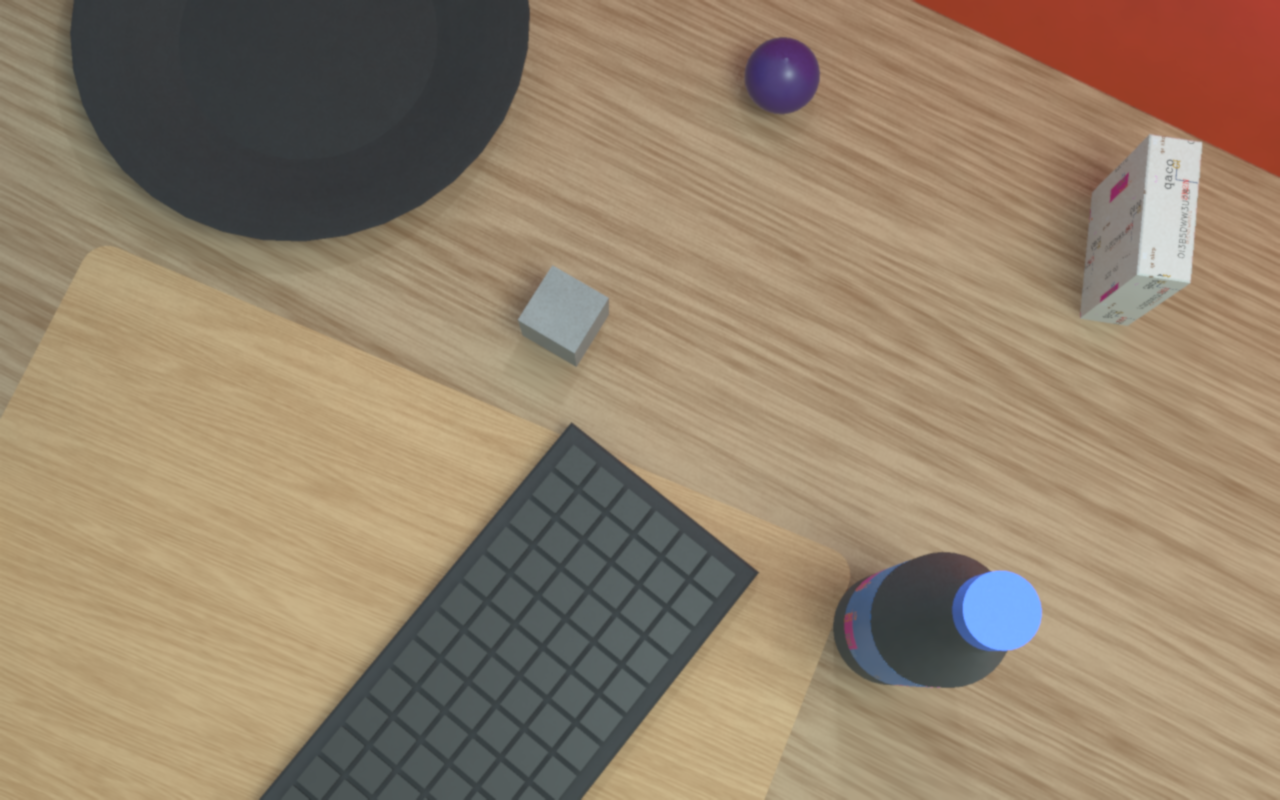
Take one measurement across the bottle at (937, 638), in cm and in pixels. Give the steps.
Physical size ≈ 5.8 cm
Edge pixels: (937, 552), (937, 687)
Size in the image = 687 − 552 = 135 px
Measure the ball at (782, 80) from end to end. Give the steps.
Physical size ≈ 4.2 cm
Edge pixels: (782, 37), (782, 114)
Size in the image = 114 − 37 = 77 px
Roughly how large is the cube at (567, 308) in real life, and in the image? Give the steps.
Physical size ≈ 4.0 cm
Edge pixels: (545, 347), (583, 283)
Size in the image = √((583 − 545)² + (347 − 283)²) = 74 px
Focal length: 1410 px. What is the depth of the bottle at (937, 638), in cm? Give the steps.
Distance = focal length × physical size / size in the image = 1410 × 5.8 / 135 = 60.6 cm
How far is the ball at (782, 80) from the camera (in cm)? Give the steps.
Distance = focal length × physical size / size in the image = 1410 × 4.2 / 77 = 76.9 cm
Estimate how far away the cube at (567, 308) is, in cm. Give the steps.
Distance = focal length × physical size / size in the image = 1410 × 4.0 / 74 = 76.2 cm
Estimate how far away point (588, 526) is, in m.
0.755
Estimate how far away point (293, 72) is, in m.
0.816
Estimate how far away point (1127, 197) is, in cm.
74.5
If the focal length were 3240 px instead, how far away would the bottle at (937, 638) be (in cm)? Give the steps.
Distance = focal length × physical size / size in the image = 3240 × 5.8 / 135 = 139.2 cm
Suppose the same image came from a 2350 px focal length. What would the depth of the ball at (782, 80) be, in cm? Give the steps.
Distance = focal length × physical size / size in the image = 2350 × 4.2 / 77 = 128.2 cm
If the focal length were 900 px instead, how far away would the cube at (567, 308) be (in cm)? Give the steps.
Distance = focal length × physical size / size in the image = 900 × 4.0 / 74 = 48.6 cm
